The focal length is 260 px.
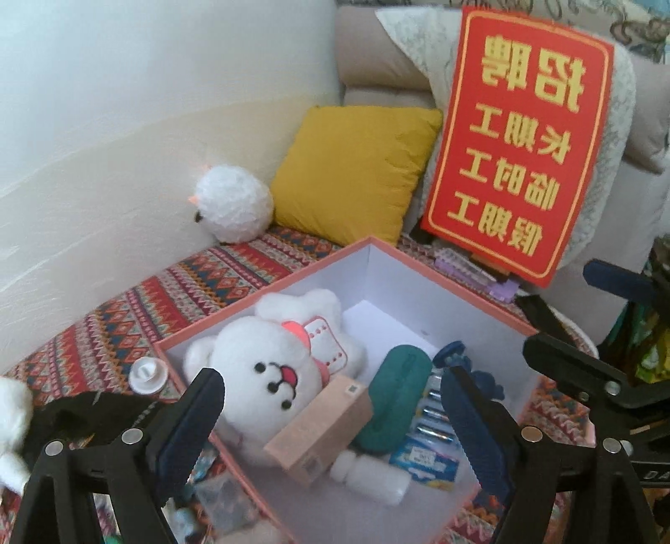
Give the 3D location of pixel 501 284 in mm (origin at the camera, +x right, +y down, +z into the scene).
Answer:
(341, 6, 444)

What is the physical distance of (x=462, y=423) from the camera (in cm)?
8.1

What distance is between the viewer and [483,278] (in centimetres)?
45.2

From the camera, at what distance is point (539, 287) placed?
42.6 cm

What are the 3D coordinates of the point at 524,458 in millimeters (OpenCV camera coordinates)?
(59, 53, 49)

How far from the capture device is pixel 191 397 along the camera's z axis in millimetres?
86

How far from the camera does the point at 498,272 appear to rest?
44.5cm

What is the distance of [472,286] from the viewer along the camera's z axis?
17.98 inches

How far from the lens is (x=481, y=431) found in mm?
69

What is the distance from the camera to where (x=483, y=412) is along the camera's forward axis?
2.88 inches

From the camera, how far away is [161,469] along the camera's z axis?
0.186ft

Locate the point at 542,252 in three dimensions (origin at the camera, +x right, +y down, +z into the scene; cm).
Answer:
(39.0, -5.4, 36.7)

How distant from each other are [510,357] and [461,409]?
11.15 inches
